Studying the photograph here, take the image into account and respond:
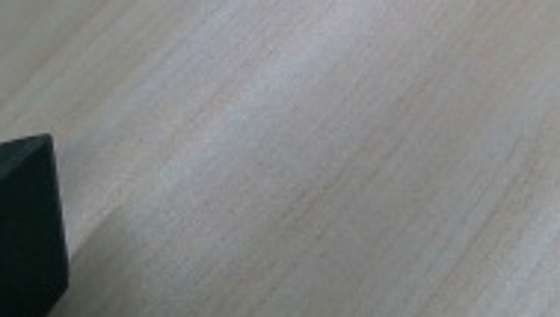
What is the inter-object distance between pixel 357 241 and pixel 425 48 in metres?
0.04

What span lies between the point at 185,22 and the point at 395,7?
0.127ft

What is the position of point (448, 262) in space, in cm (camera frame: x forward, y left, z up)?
(9.9, -2.6, -1.6)

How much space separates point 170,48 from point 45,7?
0.03m

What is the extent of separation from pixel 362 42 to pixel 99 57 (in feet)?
0.15

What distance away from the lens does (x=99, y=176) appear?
4.21 inches

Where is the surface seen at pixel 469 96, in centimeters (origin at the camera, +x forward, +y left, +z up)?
(10.9, -3.3, 1.1)

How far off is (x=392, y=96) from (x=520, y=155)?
0.02m

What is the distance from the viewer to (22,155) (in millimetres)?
78

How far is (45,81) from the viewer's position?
0.11 metres

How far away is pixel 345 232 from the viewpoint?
0.332 ft

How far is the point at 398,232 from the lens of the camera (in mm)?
101

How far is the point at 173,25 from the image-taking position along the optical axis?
118 millimetres

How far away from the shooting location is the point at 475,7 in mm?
116

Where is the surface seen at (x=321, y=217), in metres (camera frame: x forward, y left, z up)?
(0.102, -0.007, -0.009)

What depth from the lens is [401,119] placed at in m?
0.11

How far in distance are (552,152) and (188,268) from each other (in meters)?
0.06

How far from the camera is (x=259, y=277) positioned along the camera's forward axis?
0.10 meters
